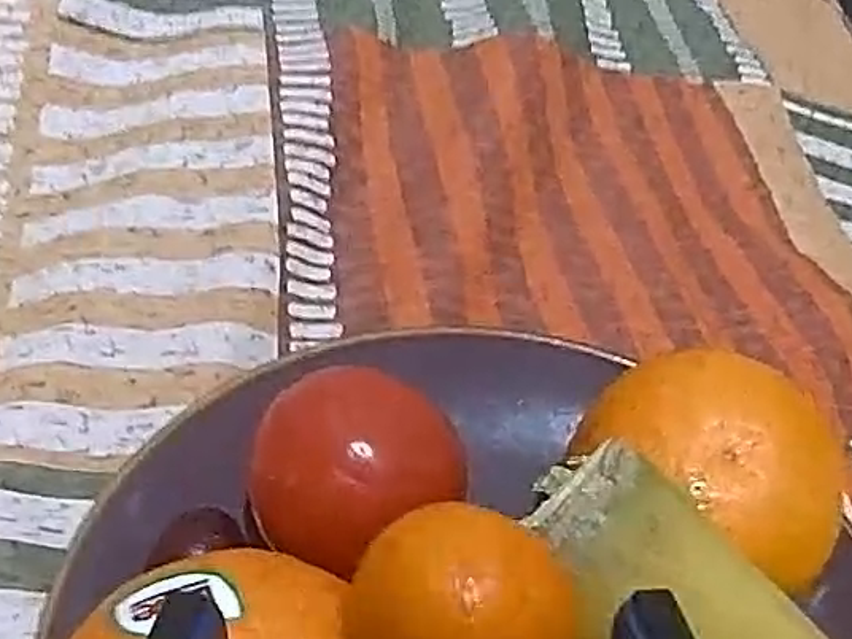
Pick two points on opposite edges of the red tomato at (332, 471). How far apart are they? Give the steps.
Actual size ≈ 4.4 cm
Edge pixels: (257, 525), (431, 402)
Size in the image = √((431 − 257)² + (525 − 402)²) = 213 px
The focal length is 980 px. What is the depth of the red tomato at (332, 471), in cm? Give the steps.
Depth = focal length × actual size / size in the image = 980 × 4.4 / 213 = 20.2 cm
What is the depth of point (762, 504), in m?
0.193
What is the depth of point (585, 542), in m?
0.155
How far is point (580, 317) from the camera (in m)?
0.281
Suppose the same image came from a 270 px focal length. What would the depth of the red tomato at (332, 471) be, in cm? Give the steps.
Depth = focal length × actual size / size in the image = 270 × 4.4 / 213 = 5.6 cm
